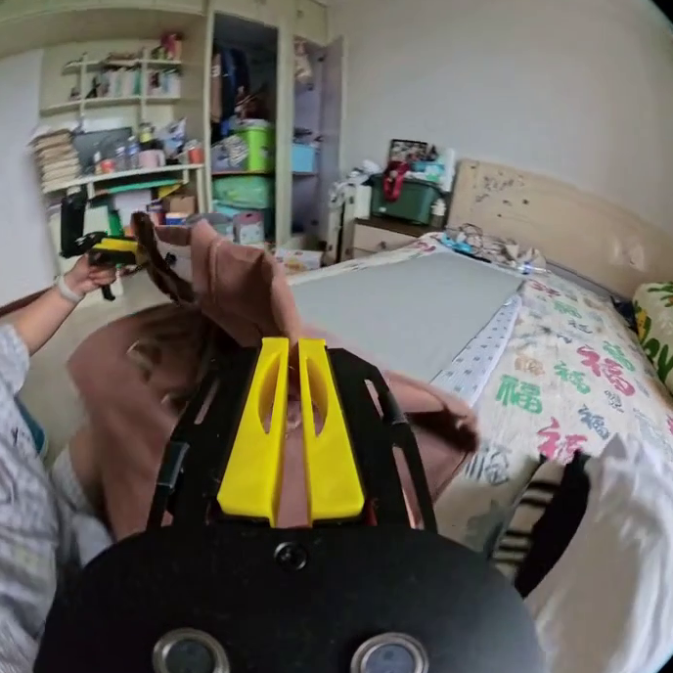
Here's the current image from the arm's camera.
What is the distance between the camera and the point at (296, 129)? I need it in feet. Digits only.
7.6
In terms of distance from the camera, does the point at (425, 296) exceed the point at (538, 302)?
no
How far off is the point at (133, 123) from whoever took this picture? I need it in feet. Digits only.
5.0
